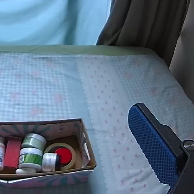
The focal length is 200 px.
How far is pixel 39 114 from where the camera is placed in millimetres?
678

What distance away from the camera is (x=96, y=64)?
916 millimetres

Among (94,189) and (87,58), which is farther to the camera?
(87,58)

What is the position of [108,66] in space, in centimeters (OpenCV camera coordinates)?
(5.7, -14.7, 93.0)

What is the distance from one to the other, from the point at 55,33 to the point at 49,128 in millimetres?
757

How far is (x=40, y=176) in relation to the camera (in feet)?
1.473

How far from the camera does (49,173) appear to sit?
457 mm

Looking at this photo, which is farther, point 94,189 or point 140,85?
point 140,85

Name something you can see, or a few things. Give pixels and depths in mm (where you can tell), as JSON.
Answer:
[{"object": "dark-capped bottle", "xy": [51, 162], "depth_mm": 486}, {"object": "cardboard box", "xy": [15, 174]}, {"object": "red block", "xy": [12, 153], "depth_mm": 516}, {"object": "tape roll", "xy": [65, 154], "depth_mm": 560}, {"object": "checked bedsheet", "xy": [110, 92], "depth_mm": 823}]

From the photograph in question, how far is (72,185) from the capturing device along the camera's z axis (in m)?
0.540

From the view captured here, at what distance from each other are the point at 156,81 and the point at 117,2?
1.433ft

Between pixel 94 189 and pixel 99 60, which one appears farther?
pixel 99 60

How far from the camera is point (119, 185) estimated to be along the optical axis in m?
0.568

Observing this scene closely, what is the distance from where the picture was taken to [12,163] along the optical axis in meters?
0.497

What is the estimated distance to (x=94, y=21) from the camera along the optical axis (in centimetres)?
116.0

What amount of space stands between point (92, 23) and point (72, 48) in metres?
0.299

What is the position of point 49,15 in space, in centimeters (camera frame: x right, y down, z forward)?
(-27.2, -47.4, 103.9)

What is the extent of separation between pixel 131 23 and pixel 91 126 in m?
0.600
